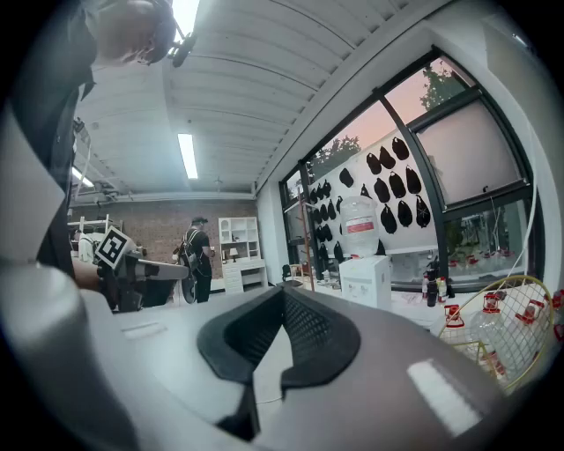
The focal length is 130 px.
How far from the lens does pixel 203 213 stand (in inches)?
134.16

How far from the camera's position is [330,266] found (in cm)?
200.8

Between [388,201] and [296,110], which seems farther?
[296,110]

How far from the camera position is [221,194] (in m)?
3.47

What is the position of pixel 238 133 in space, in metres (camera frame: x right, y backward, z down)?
(-0.767, -1.919, -1.529)

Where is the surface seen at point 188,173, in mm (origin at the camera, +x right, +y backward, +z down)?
(-1874, -2198, -1000)

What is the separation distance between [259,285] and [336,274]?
2453 mm

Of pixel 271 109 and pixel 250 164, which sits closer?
pixel 271 109

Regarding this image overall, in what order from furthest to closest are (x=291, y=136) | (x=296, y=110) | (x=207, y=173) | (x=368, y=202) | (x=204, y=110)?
(x=207, y=173) → (x=291, y=136) → (x=296, y=110) → (x=204, y=110) → (x=368, y=202)

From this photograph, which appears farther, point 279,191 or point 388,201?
point 279,191

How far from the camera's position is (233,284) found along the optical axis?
2.96 m

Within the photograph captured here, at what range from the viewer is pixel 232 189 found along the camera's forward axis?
12.489 ft

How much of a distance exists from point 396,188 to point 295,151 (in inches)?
69.96

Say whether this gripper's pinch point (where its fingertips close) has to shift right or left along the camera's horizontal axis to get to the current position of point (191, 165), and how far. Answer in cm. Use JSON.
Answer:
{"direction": "left", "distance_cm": 163.1}

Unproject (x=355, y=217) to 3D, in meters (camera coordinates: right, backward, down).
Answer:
(0.520, -0.916, -0.060)

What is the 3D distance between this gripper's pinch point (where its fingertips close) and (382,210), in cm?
157.0

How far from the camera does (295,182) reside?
2.83m

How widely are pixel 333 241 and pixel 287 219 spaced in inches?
53.71

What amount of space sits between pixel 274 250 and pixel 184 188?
297.3cm

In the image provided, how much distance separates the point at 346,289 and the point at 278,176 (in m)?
2.80

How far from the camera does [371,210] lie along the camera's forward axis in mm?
887

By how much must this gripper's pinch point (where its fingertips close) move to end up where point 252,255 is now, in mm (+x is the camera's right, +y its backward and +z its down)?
(-874, -3489, 792)

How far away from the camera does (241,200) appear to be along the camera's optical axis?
392.9 centimetres

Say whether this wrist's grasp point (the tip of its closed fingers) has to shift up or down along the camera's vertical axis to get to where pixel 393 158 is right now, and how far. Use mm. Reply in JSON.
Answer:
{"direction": "up", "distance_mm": 742}

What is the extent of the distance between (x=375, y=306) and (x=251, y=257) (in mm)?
3249

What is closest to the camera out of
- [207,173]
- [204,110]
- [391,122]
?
[391,122]

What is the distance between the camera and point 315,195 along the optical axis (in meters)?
2.19
